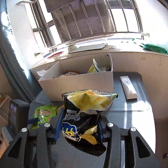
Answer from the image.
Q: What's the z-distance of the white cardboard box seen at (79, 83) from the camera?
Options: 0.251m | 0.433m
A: 0.251m
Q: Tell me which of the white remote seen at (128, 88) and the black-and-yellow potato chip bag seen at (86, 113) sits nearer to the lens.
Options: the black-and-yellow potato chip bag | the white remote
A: the black-and-yellow potato chip bag
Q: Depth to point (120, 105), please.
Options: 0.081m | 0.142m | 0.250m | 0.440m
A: 0.250m
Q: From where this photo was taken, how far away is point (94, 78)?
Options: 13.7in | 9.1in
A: 9.1in
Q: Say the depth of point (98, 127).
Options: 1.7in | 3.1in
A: 3.1in
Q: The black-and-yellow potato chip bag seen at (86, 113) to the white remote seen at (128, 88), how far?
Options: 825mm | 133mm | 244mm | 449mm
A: 244mm
